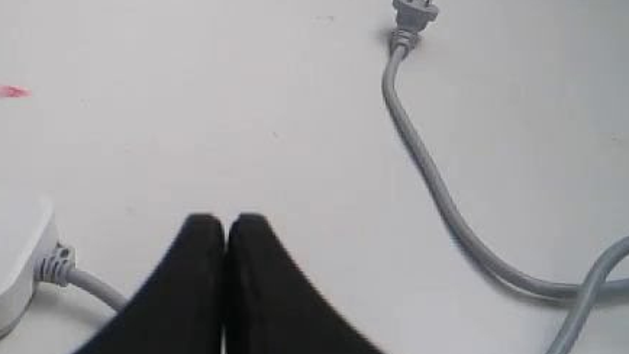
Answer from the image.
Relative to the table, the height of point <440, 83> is zero inches.
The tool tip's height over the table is six inches.
